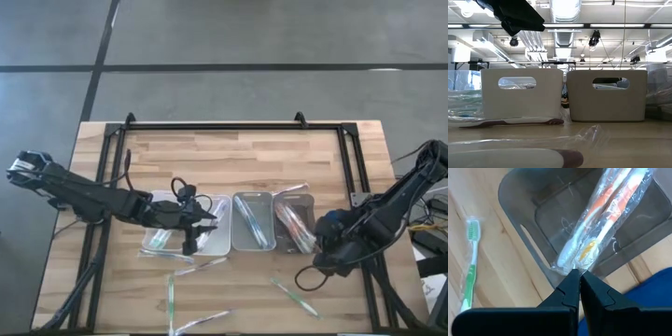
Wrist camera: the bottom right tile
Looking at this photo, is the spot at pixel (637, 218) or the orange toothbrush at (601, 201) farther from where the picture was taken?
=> spot at pixel (637, 218)
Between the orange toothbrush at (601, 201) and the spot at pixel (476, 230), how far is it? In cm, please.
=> 18.0
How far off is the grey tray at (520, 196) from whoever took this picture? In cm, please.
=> 17.4
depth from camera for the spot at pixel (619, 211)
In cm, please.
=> 15.4
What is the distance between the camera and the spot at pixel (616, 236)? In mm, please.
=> 211
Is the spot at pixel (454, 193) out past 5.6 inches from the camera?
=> Yes
